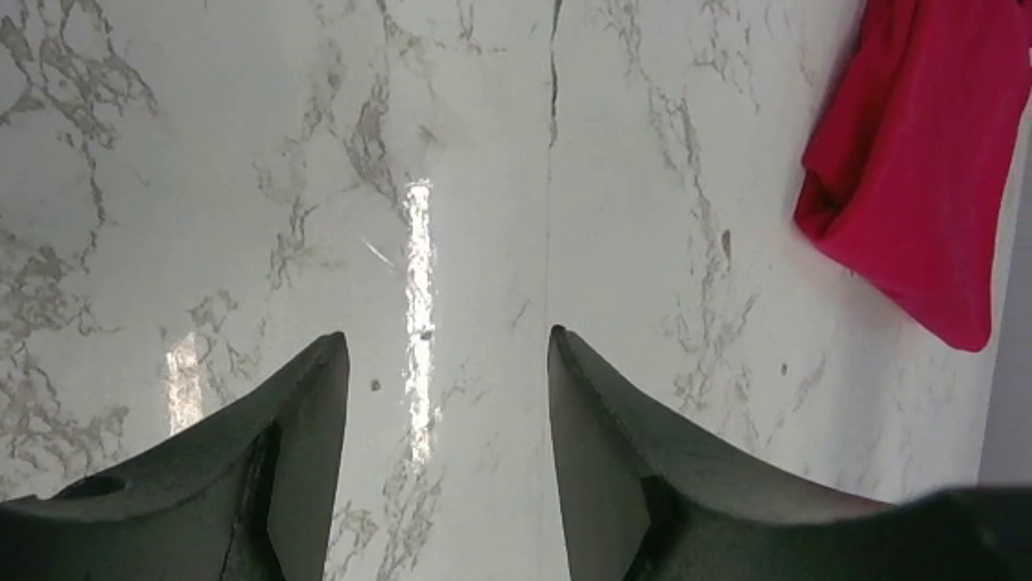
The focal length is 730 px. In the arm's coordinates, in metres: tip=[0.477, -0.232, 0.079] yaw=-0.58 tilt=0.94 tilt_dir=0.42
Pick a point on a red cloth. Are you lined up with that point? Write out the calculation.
Red cloth: at (907, 157)
Spot straight below the gripper: (304, 303)
Gap right in the picture ≈ 0.294 m
Gap up in the picture ≈ 0.042 m
Picture right, in the arm's axes = (cos(yaw), sin(yaw)) = (cos(-0.58), sin(-0.58)) = (0.836, -0.548)
Picture up, in the arm's axes = (-sin(yaw), cos(yaw)) = (0.548, 0.836)
Move = gap right × picture right + gap up × picture up = 0.294 × (0.836, -0.548) + 0.042 × (0.548, 0.836) = (0.269, -0.126) m
Target = tip + move = (0.477, -0.232) + (0.269, -0.126) = (0.746, -0.358) m
Length of the move = √(0.269² + (-0.126)²) = 0.297 m
Lined up (within 0.02 m)? 0.297 ≥ 0.02, so no
